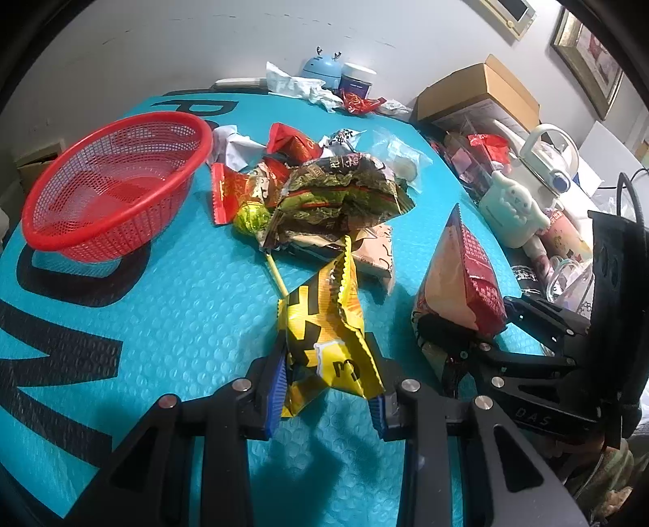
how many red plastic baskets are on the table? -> there is one red plastic basket.
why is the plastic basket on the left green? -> it's not green, it's red
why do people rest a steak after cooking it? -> resting lets the juices settle so the meat stays moist when you cut it.
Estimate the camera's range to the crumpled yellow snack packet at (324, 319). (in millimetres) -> Estimated at 101 millimetres.
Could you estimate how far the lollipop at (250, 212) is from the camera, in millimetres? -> Roughly 167 millimetres.
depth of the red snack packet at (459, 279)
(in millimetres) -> Around 112 millimetres.
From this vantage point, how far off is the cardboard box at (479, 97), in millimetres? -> Its depth is about 308 millimetres.
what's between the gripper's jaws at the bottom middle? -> a crumpled yellow and black wrapper
